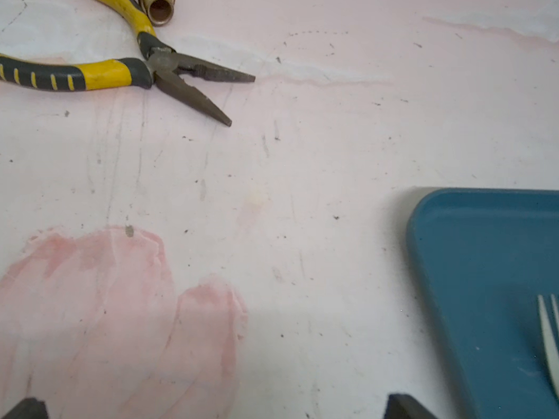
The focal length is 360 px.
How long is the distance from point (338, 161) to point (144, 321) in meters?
0.139

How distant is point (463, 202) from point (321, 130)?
3.42 inches

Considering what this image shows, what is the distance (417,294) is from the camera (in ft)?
0.604

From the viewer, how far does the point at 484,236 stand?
211 millimetres

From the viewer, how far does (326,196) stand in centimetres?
20.4

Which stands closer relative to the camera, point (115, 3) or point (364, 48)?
point (115, 3)

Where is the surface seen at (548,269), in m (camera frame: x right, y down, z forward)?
(0.133, 0.029, 0.207)

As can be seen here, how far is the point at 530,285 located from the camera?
19.9 cm

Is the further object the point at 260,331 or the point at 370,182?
the point at 370,182

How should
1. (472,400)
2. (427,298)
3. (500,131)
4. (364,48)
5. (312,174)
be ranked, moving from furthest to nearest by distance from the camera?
(364,48) → (500,131) → (312,174) → (427,298) → (472,400)

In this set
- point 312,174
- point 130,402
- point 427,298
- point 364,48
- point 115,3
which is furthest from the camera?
point 364,48

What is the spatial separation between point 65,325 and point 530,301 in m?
0.213

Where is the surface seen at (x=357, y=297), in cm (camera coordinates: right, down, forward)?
(3.5, 3.9, 17.4)

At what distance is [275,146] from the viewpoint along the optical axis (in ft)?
0.711

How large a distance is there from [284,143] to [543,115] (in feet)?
0.654

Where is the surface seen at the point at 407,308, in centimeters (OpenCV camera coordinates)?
(5.7, 4.3, 17.8)

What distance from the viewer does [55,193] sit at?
16.3 centimetres

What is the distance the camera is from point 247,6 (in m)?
0.304

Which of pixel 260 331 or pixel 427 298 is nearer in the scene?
pixel 260 331

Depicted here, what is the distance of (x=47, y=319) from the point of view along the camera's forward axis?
0.131m

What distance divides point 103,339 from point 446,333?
0.468 feet

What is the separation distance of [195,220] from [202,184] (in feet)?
0.074

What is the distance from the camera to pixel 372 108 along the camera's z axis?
0.849 ft
